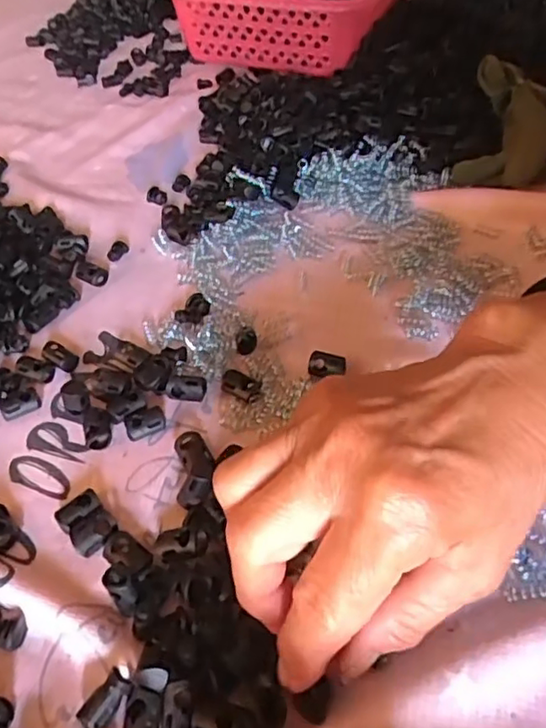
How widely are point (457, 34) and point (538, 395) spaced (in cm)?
49.2

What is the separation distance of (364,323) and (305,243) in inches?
2.92

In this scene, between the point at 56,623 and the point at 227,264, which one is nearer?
the point at 56,623

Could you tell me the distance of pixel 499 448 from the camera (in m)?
0.203

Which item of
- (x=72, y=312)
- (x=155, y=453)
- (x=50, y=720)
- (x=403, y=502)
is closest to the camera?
(x=403, y=502)

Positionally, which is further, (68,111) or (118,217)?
(68,111)

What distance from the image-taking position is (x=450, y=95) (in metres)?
0.500

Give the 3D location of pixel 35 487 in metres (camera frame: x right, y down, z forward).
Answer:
(-0.113, 0.058, 0.287)

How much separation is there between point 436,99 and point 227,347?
304 millimetres

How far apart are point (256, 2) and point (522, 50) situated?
0.845 feet

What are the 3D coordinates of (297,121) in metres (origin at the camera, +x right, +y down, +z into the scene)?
(0.019, -0.187, 0.456)

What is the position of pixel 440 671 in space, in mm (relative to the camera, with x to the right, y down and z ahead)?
(61, 112, 231)

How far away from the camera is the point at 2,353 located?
337 mm

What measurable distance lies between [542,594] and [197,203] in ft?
1.035

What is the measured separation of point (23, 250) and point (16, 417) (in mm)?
129

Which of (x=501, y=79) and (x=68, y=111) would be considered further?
(x=68, y=111)

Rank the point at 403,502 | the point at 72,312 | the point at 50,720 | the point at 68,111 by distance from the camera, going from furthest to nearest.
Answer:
the point at 68,111
the point at 72,312
the point at 50,720
the point at 403,502

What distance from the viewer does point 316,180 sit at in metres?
0.435

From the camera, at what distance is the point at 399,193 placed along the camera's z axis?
1.401 ft

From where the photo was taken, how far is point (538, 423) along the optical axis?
0.695 feet

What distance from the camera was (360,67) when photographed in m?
0.512

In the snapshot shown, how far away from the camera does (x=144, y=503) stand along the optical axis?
28.0 centimetres

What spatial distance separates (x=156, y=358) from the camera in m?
0.332
